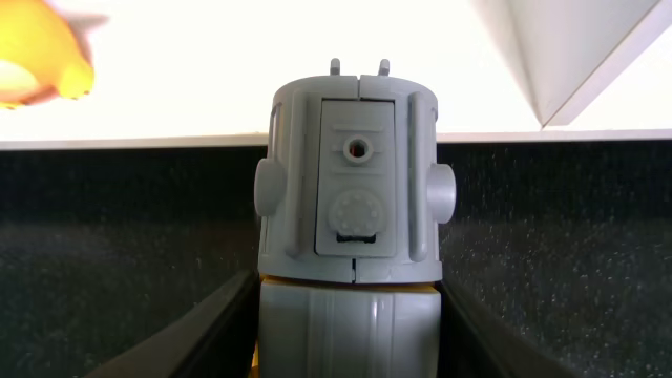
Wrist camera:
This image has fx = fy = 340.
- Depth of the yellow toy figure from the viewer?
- I'd say 17.2 centimetres.
